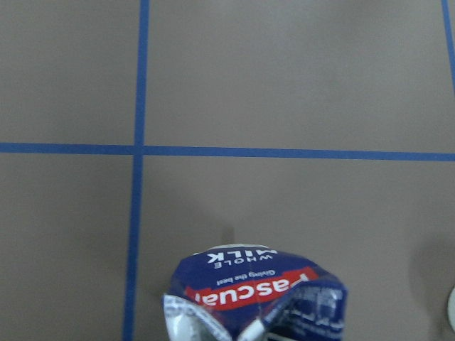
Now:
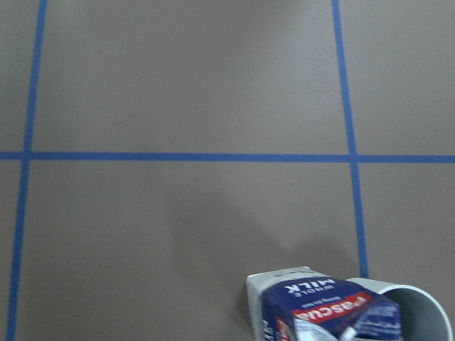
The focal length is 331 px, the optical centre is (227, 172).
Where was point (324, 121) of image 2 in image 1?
[429, 118]
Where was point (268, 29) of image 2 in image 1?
[372, 14]
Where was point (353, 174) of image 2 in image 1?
out of view
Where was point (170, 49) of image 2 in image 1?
[272, 28]
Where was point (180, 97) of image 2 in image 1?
[285, 84]
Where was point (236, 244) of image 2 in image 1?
[349, 247]
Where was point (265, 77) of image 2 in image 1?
[372, 66]
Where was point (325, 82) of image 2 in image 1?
[430, 77]
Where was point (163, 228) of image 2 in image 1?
[274, 230]
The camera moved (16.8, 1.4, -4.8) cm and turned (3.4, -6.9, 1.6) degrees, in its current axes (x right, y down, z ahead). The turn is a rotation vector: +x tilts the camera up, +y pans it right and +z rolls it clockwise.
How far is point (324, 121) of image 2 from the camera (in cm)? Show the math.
Match in image 1: (429, 118)
Lens distortion: small
With the camera's turn undone = (429, 118) rotated by (-3.4, 6.9, -1.6) degrees = (485, 128)
Shift in x = 485 − 324 = 161 px
Pixels from centre = 485 − 227 = 258 px
Depth = (focal length × move right − pixels from centre × move ahead) ÷ shift = (331 × 16.8 − 258 × (-4.8)) ÷ 161 = (5560.8 − (-1238.4)) ÷ 161 = 6799.2 ÷ 161 = 42.2 cm
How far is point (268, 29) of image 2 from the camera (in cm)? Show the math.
Match in image 1: (372, 14)
Lens distortion: small
With the camera's turn undone = (372, 14) rotated by (-3.4, 6.9, -1.6) degrees = (413, 24)
Shift in x = 413 − 268 = 145 px
Pixels from centre = 413 − 227 = 186 px
Depth = (focal length × move right − pixels from centre × move ahead) ÷ shift = (331 × 16.8 − 186 × (-4.8)) ÷ 145 = (5560.8 − (-892.8)) ÷ 145 = 6453.6 ÷ 145 = 44.5 cm
